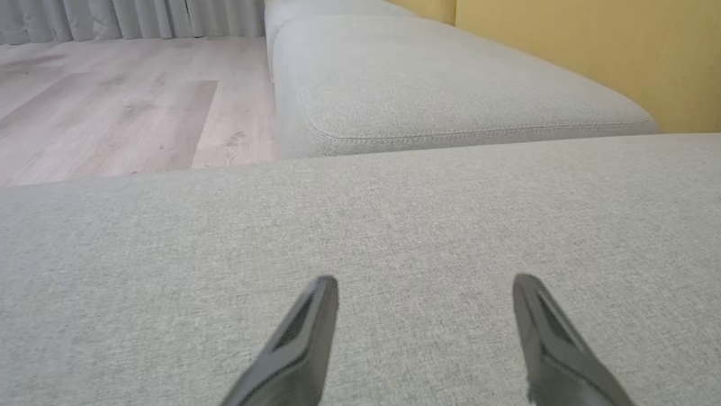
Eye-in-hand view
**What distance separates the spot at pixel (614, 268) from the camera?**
Around 20.9 centimetres.

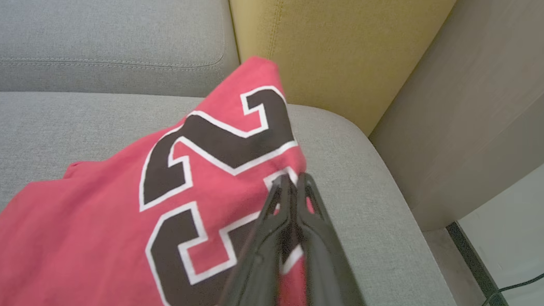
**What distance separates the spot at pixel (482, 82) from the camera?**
Around 36.3 centimetres.

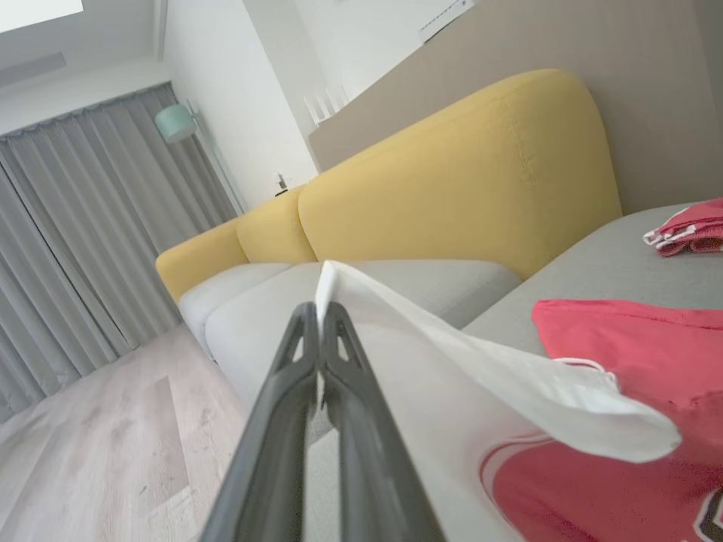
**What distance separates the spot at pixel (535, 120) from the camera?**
Around 75.1 centimetres.

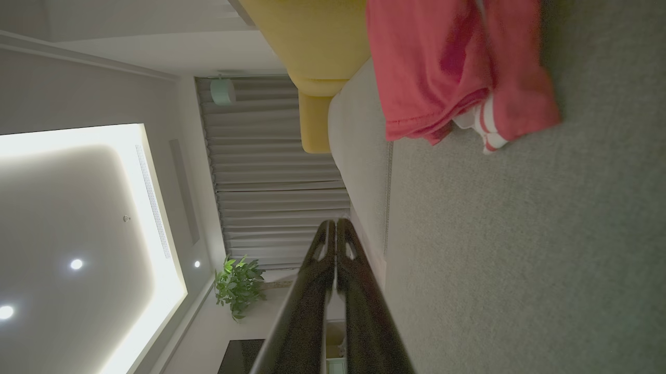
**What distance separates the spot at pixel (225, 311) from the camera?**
Around 338.8 centimetres.

